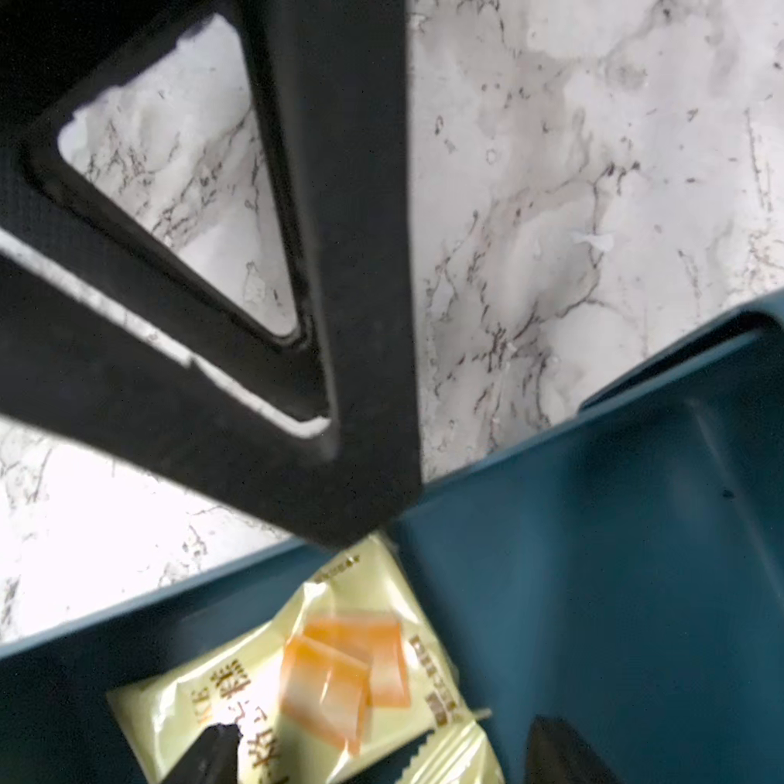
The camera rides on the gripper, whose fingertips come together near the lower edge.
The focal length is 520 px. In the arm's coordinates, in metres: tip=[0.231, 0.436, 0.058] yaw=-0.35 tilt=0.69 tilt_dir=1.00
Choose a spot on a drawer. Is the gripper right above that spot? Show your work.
Drawer: at (670, 602)
Where the gripper would land: (344, 702)
Error right in the picture ≈ 0.095 m
Error up in the picture ≈ 0.024 m
Picture right, in the arm's axes = (cos(yaw), sin(yaw)) = (cos(-0.35), sin(-0.35)) = (0.939, -0.343)
Picture up, in the arm's axes = (-sin(yaw), cos(yaw)) = (0.343, 0.939)
Move = error right × picture right + error up × picture up = 0.095 × (0.939, -0.343) + 0.024 × (0.343, 0.939) = (0.097, -0.010) m
Goal = tip + move = (0.231, 0.436) + (0.097, -0.010) = (0.328, 0.426) m
Length of the move = √(0.097² + (-0.010)²) = 0.098 m
Lined up (within 0.02 m)? 0.098 ≥ 0.02, so no
